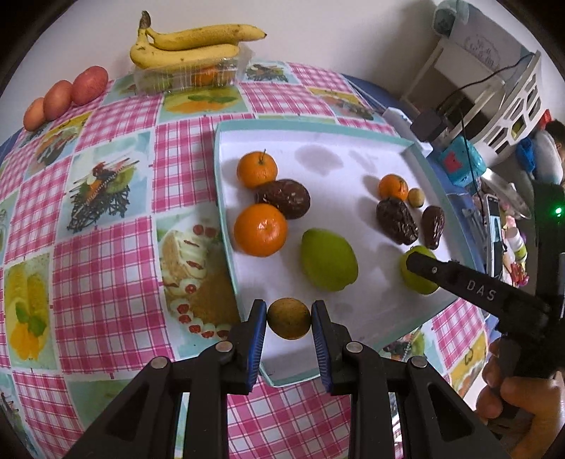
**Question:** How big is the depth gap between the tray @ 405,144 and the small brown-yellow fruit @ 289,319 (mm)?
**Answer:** about 166 mm

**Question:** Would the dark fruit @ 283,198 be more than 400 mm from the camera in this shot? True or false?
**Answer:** false

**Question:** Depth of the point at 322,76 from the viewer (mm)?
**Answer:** about 353 mm

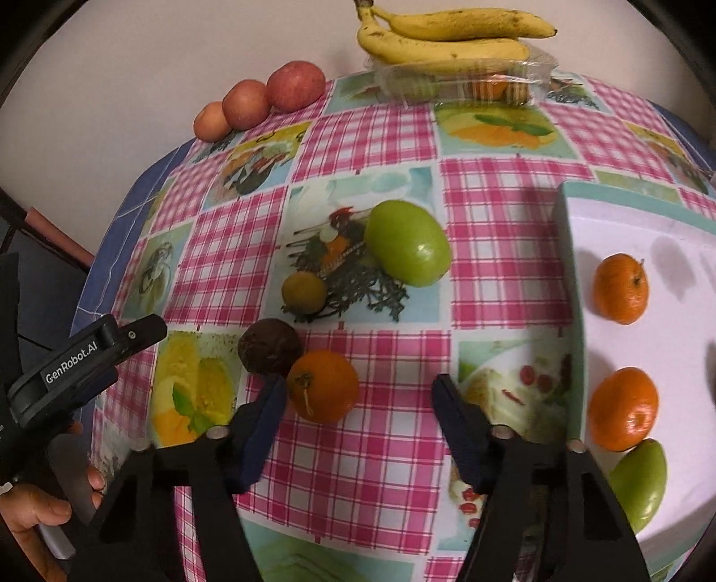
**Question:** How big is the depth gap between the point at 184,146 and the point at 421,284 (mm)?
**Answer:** about 267 mm

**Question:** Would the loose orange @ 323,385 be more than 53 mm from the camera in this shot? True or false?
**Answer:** true

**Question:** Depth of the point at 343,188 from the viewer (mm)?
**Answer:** about 193 mm

